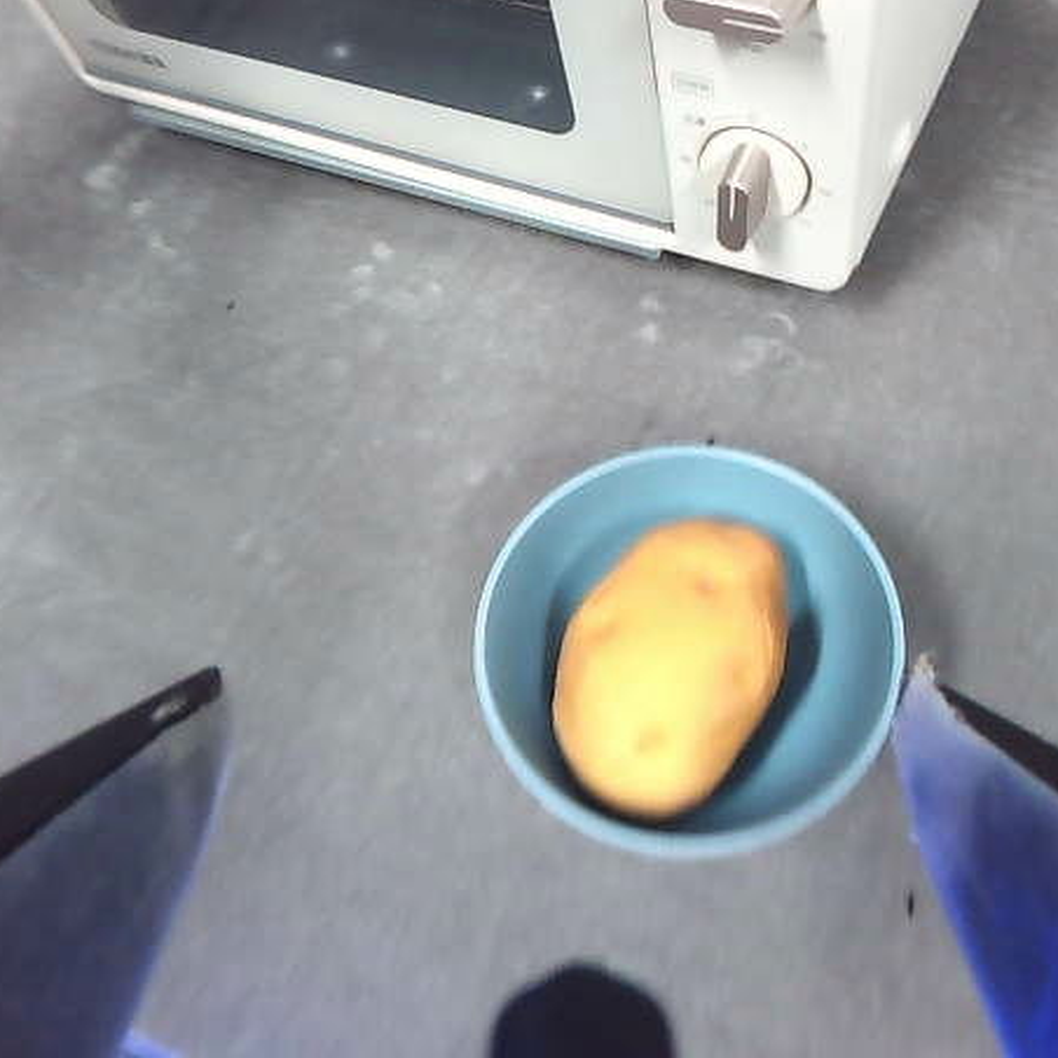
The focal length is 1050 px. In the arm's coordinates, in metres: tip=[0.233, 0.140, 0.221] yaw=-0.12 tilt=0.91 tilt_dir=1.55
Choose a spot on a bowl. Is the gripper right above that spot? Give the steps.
Bowl: pixel (850, 675)
Going straight down, the gripper lands at: (651, 938)
Offset right in the image ≈ 0.063 m
Offset up in the image ≈ 0.067 m
Image right, in the arm's axes = (cos(yaw), sin(yaw)) = (cos(-0.12), sin(-0.12)) = (0.993, -0.120)
Image up, in the arm's axes = (-sin(yaw), cos(yaw)) = (0.120, 0.993)
Move = offset right * image right + offset up * image up = 0.063 * (0.993, -0.120) + 0.067 * (0.120, 0.993) = (0.071, 0.059) m
New position = tip + move = (0.233, 0.140) + (0.071, 0.059) = (0.304, 0.199) m
Distance to move = sqrt(0.071^2 + 0.059^2) = 0.092 m
Lined up (within 0.02 m)? 0.092 >= 0.02, so no
